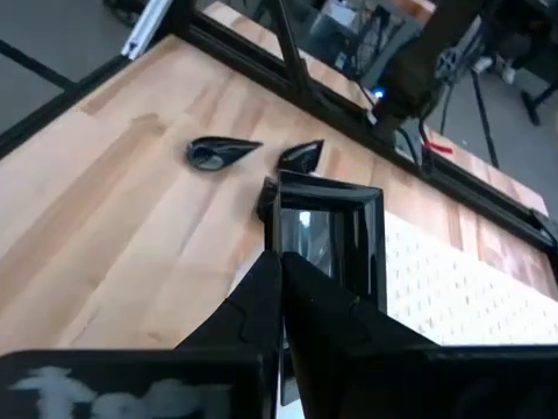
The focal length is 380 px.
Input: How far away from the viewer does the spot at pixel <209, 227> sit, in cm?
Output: 38.9
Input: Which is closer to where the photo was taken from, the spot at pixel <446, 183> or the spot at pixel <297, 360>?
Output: spot at pixel <297, 360>
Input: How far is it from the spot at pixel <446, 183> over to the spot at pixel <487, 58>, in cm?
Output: 413.0
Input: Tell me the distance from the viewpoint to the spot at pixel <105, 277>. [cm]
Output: 31.0
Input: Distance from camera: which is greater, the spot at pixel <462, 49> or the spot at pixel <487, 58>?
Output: spot at pixel <487, 58>
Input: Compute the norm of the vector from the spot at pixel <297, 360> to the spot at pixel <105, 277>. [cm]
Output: 26.8
